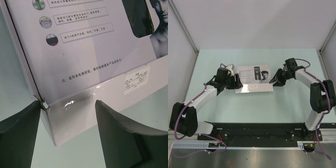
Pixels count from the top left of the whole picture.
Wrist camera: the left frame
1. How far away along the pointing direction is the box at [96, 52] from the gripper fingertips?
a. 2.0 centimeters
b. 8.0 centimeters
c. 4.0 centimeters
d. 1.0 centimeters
c.
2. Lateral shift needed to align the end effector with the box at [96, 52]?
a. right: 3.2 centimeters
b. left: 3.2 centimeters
a.
